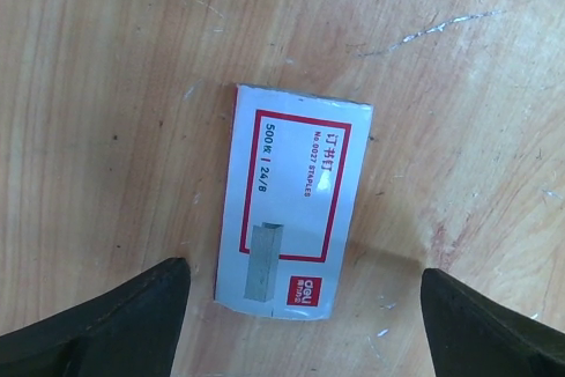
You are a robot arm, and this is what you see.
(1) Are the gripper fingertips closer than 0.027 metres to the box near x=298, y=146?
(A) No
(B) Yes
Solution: (A) No
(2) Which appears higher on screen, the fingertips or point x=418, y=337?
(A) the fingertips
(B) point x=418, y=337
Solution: (A) the fingertips
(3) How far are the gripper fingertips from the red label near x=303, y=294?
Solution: 1.0 centimetres
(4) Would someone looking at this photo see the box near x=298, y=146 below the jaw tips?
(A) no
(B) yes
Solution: (A) no
